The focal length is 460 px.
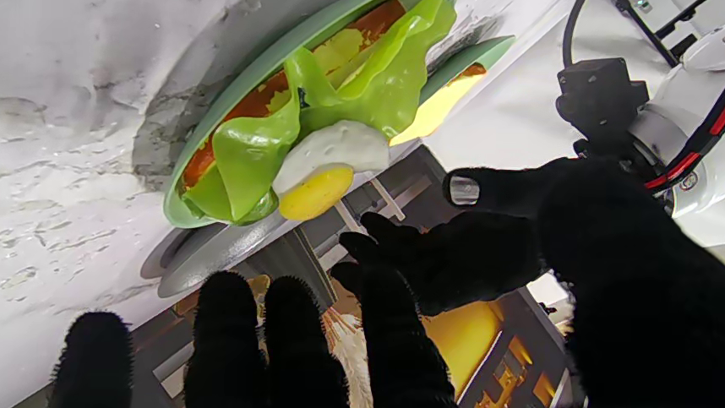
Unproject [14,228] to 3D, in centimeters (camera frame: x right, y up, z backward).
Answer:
(-13.2, -0.9, -16.0)

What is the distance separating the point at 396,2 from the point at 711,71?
22.0 cm

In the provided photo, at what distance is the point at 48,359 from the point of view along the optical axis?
371 mm

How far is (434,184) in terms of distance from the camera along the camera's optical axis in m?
1.28

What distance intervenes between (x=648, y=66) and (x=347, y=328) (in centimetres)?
171.2

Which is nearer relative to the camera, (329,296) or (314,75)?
(314,75)

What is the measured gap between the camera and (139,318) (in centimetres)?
50.2

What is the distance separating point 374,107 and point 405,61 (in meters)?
0.03

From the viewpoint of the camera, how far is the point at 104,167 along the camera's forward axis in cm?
17.2

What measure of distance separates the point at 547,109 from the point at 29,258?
1985 millimetres

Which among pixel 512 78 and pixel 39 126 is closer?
pixel 39 126

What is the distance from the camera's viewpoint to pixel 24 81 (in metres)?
0.11

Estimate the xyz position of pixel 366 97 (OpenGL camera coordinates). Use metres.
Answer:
(0.001, 0.050, -0.227)

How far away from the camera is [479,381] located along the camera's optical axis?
3.390 feet

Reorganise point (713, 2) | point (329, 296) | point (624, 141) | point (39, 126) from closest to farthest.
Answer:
point (39, 126), point (624, 141), point (329, 296), point (713, 2)

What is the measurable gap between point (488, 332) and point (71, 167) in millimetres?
1126

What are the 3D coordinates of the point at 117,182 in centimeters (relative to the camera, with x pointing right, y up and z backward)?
(-10.6, 1.0, -19.0)

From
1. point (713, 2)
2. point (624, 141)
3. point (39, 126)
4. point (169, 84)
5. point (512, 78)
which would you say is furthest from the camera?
point (713, 2)

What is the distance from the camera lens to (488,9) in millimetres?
398

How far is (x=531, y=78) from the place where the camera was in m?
1.95

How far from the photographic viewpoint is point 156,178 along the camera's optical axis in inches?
8.51

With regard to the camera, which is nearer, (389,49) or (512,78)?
(389,49)

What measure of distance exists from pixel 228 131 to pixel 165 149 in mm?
41
